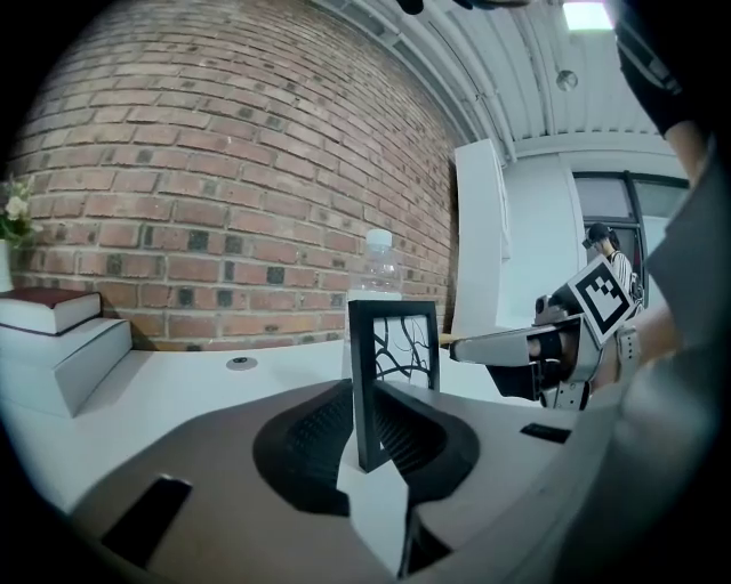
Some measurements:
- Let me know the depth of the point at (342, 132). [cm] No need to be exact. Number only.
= 46
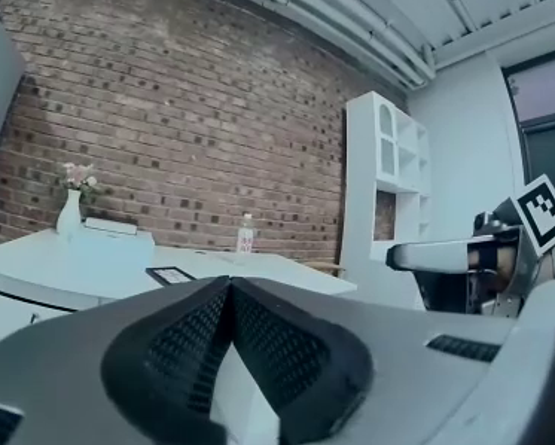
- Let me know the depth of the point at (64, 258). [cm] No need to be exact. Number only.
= 54
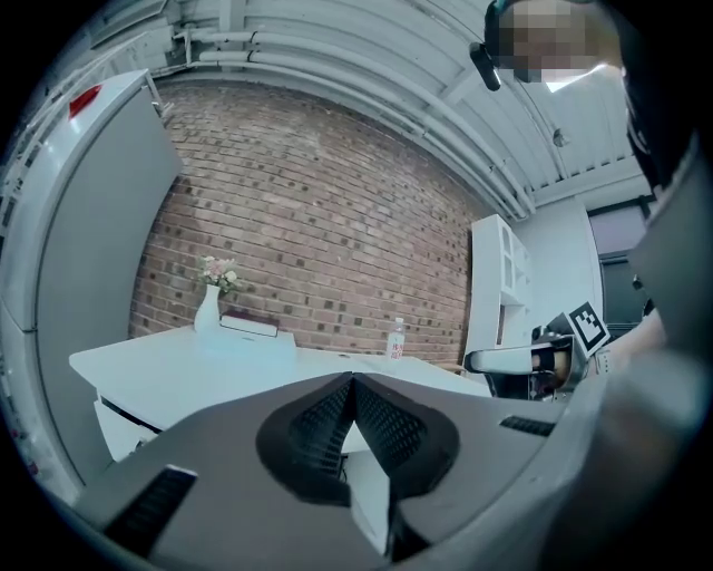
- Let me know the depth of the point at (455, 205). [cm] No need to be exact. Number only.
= 139
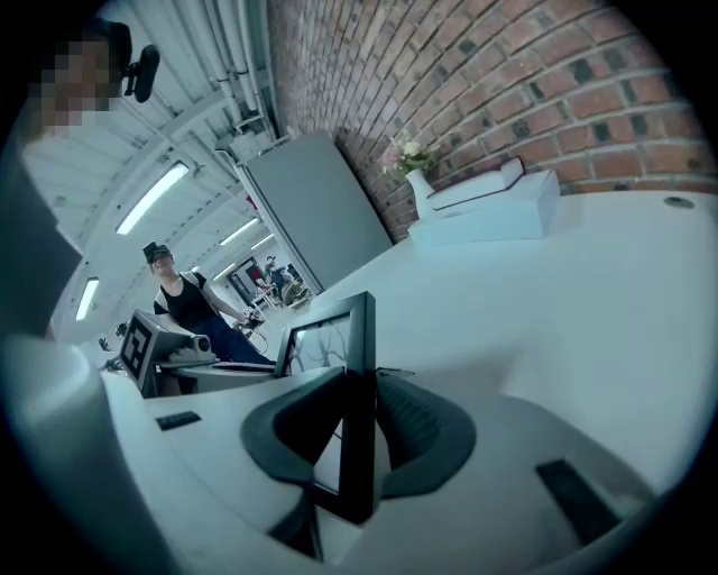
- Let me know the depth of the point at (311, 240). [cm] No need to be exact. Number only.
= 88
